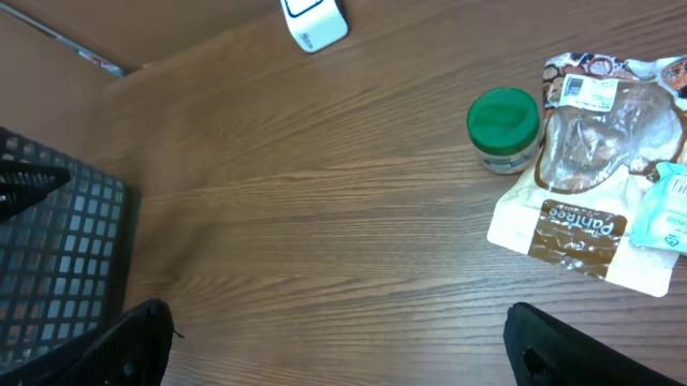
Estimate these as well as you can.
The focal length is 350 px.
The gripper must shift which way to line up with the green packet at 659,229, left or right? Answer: Right
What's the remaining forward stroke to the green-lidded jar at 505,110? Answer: 26.9 centimeters
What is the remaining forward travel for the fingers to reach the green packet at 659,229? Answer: 18.4 centimeters
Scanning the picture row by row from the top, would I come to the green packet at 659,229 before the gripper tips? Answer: Yes
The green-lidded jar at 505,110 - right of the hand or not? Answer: Yes
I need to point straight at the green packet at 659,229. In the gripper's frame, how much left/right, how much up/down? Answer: Right by 27.1 centimeters; down by 8.1 centimeters
